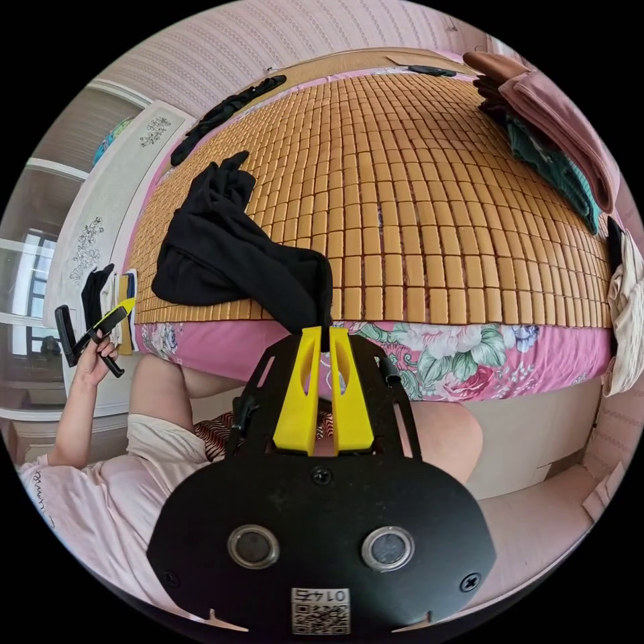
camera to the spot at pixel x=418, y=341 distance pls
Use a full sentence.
As far as I can tell, the spot at pixel x=418, y=341 is 193mm from the camera.
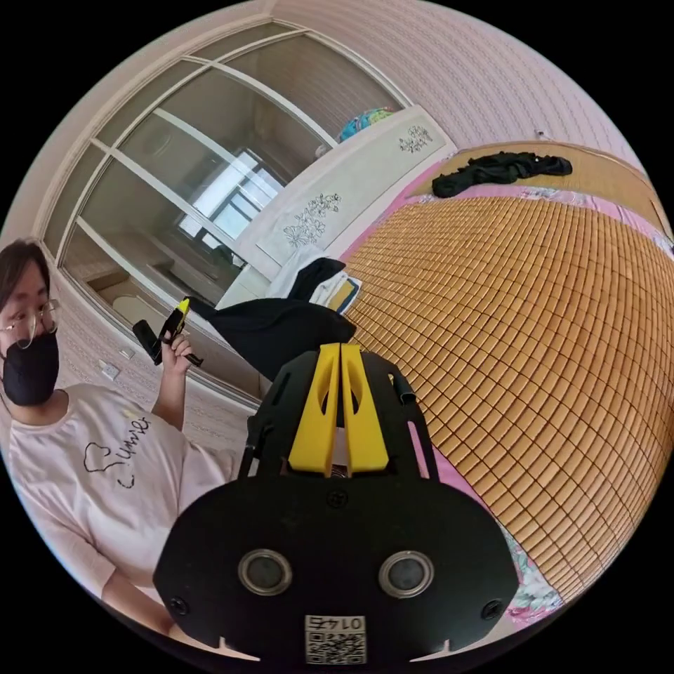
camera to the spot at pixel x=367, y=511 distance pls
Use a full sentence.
As far as I can tell, the spot at pixel x=367, y=511 is 41mm from the camera.
